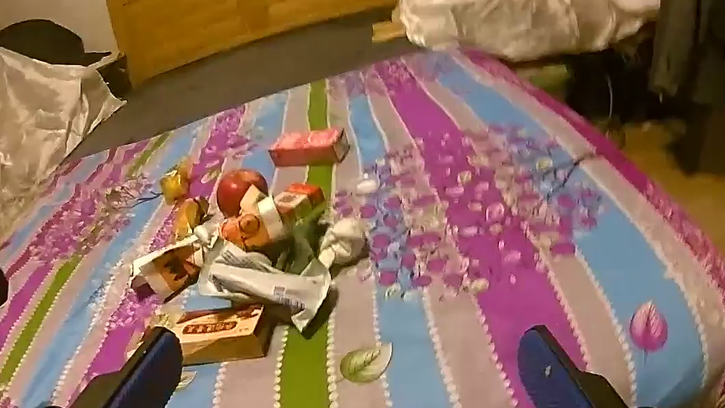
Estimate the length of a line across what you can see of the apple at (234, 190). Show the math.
Actual span ≈ 7.7 cm
Edge pixels: (217, 202), (260, 173)
Apparent span = √((260 − 217)² + (202 − 173)²) = 52 px
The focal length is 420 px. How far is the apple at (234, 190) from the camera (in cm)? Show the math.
Distance from the camera = focal length × actual span / apparent span = 420 × 7.7 / 52 = 62.2 cm
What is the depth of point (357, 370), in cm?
33.2
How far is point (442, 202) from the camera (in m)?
0.497
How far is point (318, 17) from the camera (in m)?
1.850
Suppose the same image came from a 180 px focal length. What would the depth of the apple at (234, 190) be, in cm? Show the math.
Distance from the camera = focal length × actual span / apparent span = 180 × 7.7 / 52 = 26.7 cm
